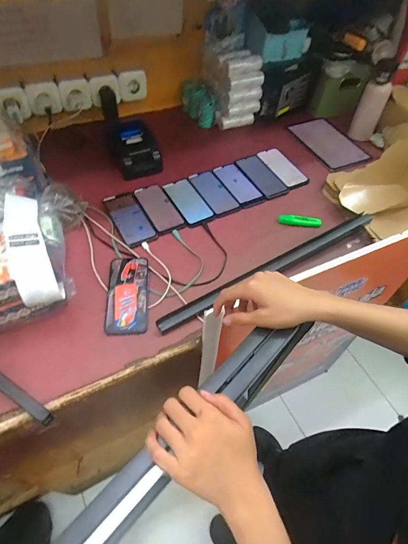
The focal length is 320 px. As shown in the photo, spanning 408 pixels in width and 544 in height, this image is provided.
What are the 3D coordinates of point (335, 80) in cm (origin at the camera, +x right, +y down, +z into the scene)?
(40.7, -59.3, 99.4)

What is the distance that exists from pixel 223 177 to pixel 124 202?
276mm

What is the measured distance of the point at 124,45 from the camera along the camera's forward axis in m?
0.96

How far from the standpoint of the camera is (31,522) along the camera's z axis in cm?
97.8

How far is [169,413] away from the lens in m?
0.32

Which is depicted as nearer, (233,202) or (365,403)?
(233,202)

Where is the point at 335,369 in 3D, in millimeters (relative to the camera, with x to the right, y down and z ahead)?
(549, 408, 1340)

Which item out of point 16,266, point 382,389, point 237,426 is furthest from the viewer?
point 382,389

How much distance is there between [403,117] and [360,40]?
259mm

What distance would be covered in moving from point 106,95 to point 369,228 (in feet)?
2.63

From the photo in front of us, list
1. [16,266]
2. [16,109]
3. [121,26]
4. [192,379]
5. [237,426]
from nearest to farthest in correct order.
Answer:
[237,426] < [16,266] < [192,379] < [16,109] < [121,26]

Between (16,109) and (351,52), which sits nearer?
(16,109)

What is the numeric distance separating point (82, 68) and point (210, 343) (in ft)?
2.76

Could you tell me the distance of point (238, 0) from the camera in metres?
0.90

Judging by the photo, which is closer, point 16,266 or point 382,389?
point 16,266

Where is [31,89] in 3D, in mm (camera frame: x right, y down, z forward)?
(-454, -480, 843)

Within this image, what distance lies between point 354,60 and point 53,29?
83.9 cm

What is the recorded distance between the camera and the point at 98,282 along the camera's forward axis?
0.66 m

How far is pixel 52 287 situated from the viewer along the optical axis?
0.52 meters

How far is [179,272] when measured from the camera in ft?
2.23

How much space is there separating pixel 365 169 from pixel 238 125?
1.431ft

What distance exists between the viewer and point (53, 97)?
0.87 meters

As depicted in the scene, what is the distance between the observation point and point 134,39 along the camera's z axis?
94.3 cm
